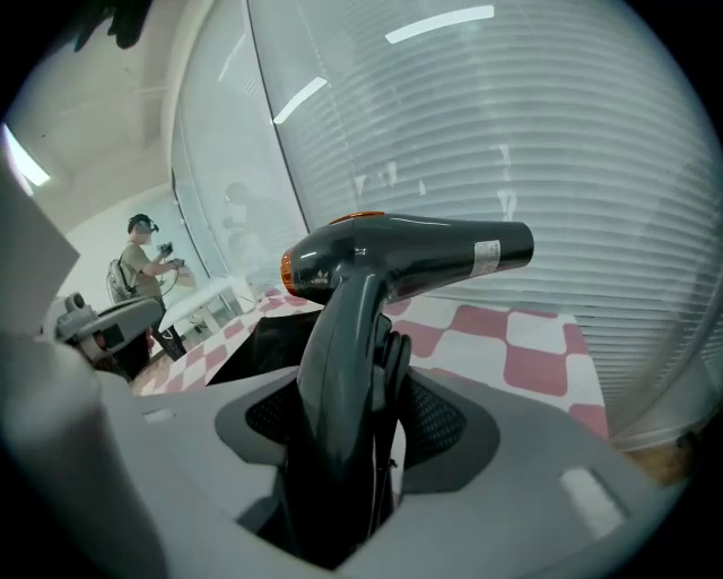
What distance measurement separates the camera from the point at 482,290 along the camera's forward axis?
0.880 feet

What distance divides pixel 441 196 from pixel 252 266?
34.21 inches

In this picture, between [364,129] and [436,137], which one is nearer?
[436,137]

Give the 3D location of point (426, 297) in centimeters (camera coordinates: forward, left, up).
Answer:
(33.4, -13.5, -2.6)

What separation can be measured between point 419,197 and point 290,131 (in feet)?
1.081

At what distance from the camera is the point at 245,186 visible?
481mm

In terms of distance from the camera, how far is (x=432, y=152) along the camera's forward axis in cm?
20.5

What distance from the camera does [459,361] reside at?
0.194m

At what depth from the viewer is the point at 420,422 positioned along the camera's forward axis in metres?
0.079

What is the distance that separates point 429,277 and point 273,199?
500mm

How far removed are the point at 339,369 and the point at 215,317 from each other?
4.596 feet

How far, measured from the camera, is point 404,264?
0.112 m

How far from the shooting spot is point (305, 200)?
0.379 metres

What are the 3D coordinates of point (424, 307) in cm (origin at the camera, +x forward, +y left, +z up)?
(31.3, -12.2, -4.2)

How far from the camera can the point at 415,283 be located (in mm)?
116

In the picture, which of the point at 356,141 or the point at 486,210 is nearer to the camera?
the point at 486,210

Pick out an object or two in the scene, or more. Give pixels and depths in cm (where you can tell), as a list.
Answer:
- person (140, 266)
- handle (338, 385): 7.8 cm

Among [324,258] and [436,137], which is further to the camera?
[436,137]
